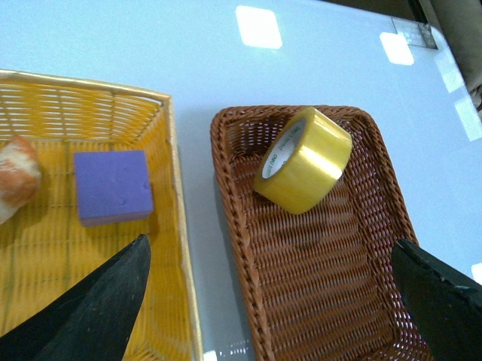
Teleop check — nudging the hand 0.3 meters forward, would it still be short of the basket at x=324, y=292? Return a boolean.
False
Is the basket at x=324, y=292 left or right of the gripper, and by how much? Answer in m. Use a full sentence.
To line the gripper up with the basket at x=324, y=292, it needs to move 0.096 meters right.
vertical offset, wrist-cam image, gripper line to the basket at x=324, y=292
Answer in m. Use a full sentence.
According to the wrist camera, the basket at x=324, y=292 sits relative to the claw's center line at 0.233 meters down.
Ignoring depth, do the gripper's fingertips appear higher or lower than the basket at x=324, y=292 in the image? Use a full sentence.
In the image, the gripper's fingertips appear higher than the basket at x=324, y=292.
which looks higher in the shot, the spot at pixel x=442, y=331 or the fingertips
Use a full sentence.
In the shot, the fingertips appear higher than the spot at pixel x=442, y=331.
